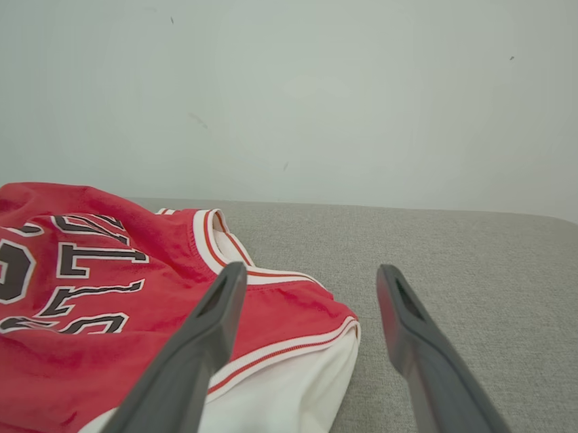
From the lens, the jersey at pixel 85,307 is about 22.3 centimeters away.
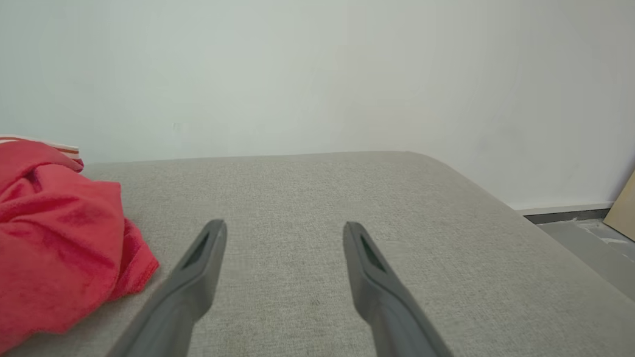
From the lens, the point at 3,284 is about 12.7 centimeters away.
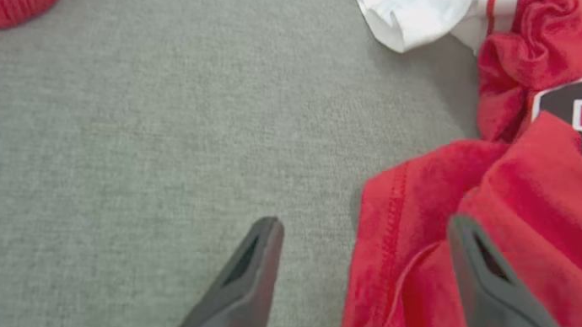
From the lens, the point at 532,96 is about 17.0 centimeters away.
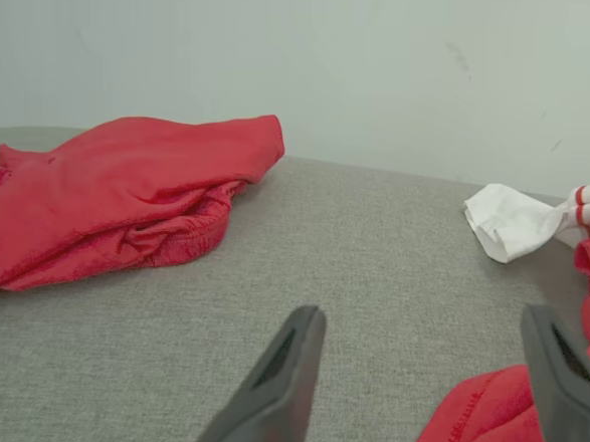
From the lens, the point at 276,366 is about 8.8 centimeters away.
